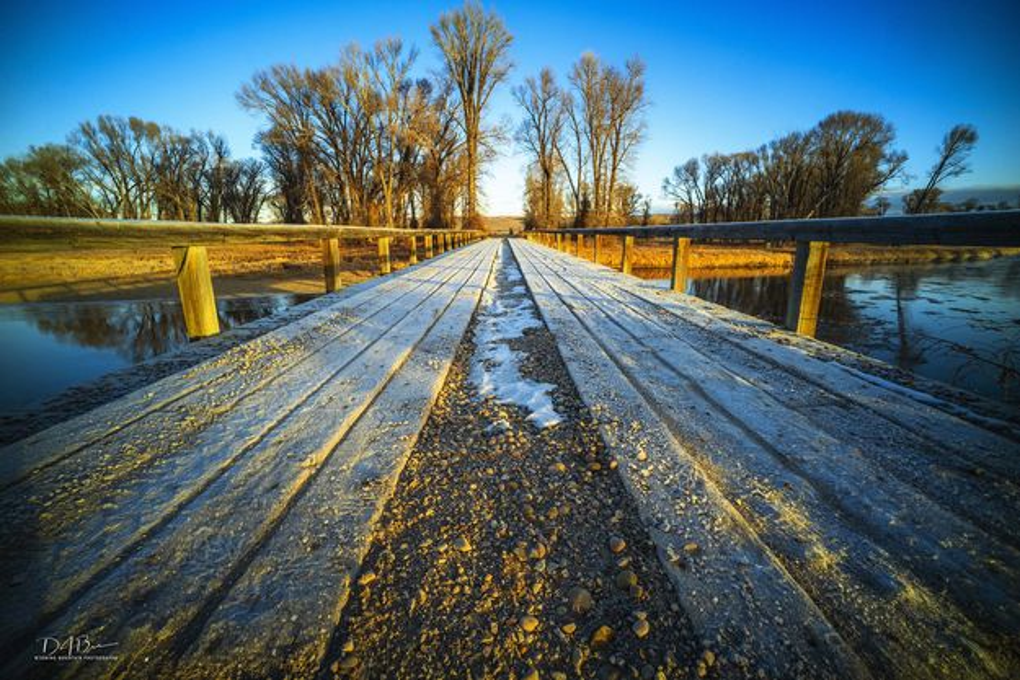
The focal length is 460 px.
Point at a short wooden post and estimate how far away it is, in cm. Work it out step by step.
Pixel: (807, 287)
Endpoints: (800, 333), (813, 242)
Apparent size = √((813 − 800)² + (333 − 242)²) = 92 px
Physical size ≈ 65.0 cm
Distance from the camera = focal length × physical size / apparent size = 460 × 65.0 / 92 = 325.0 cm
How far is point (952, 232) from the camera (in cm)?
228.5
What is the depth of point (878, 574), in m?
1.414
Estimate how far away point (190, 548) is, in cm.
148.2
